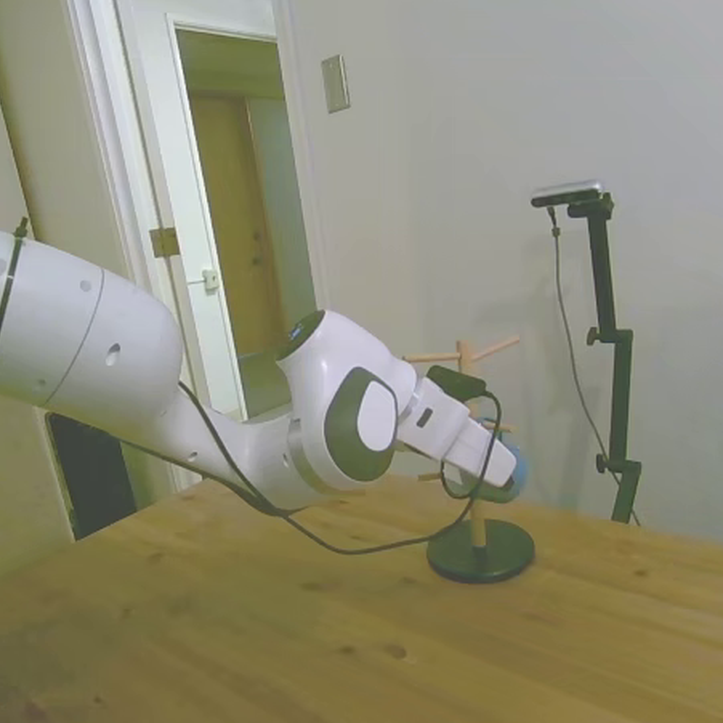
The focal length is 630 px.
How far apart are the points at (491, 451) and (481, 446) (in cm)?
1.2
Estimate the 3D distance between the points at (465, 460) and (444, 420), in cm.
4.5
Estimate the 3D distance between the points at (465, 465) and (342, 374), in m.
0.157
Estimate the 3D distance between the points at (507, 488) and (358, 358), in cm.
29.2
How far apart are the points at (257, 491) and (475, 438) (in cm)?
22.8
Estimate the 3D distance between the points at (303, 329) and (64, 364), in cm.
23.5
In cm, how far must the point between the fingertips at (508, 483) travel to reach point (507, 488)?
1.2
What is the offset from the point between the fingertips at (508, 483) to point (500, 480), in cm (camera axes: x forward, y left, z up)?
-14.1, 4.0, 2.7
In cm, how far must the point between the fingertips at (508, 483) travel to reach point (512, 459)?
15.0
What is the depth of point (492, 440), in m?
0.639
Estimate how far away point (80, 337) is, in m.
0.436
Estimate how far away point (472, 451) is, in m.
0.634
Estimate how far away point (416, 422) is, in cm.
65.1
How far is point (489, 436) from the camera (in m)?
0.638
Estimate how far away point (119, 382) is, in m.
0.451
